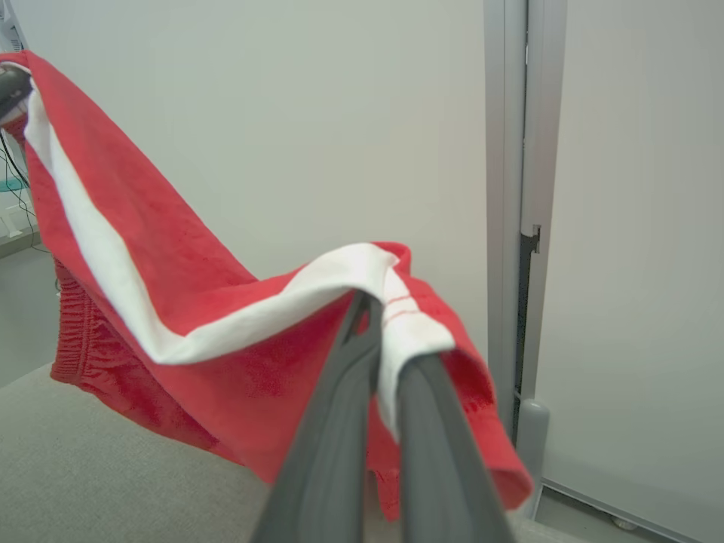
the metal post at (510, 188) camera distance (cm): 39.0
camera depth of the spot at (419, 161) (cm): 43.3
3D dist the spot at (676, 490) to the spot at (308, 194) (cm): 64.2
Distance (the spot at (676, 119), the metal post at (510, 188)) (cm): 15.3
